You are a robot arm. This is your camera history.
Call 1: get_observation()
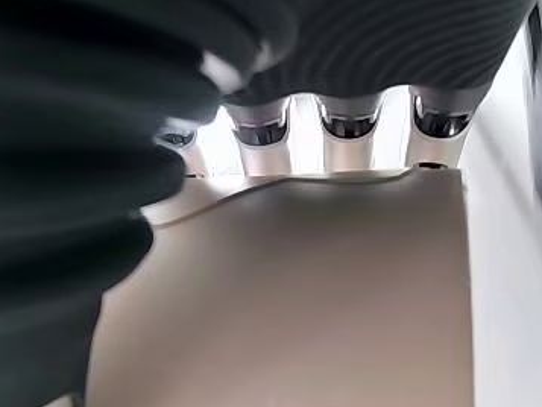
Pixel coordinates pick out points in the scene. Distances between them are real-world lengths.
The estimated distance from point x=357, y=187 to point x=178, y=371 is 5.8 centimetres.
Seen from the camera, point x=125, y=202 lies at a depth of 6.0 centimetres.
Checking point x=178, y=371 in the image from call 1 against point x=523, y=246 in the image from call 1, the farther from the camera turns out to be point x=523, y=246 in the image from call 1.
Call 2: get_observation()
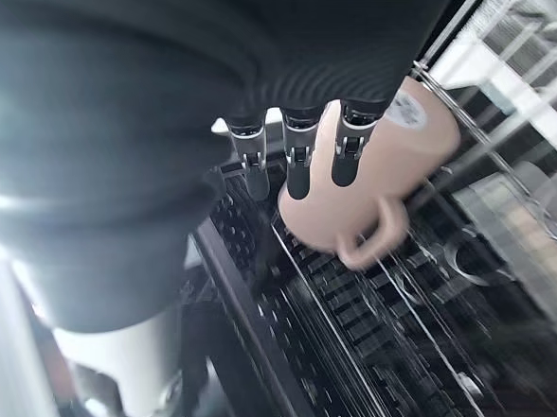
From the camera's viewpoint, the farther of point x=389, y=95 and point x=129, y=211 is point x=389, y=95.
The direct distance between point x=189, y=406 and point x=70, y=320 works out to 12.2 centimetres.
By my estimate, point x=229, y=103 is 6.6 centimetres from the camera.
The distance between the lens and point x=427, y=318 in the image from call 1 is 9.2 centimetres.
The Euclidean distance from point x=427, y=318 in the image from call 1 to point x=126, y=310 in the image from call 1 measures 6.7 centimetres.
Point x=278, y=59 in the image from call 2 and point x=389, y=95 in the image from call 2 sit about 4.1 centimetres from each other.
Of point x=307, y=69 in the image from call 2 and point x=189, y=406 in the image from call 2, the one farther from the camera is point x=189, y=406 in the image from call 2.
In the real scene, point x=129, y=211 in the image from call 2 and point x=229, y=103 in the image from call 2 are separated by 3.1 centimetres, point to point.
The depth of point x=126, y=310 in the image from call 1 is 11.1 centimetres.
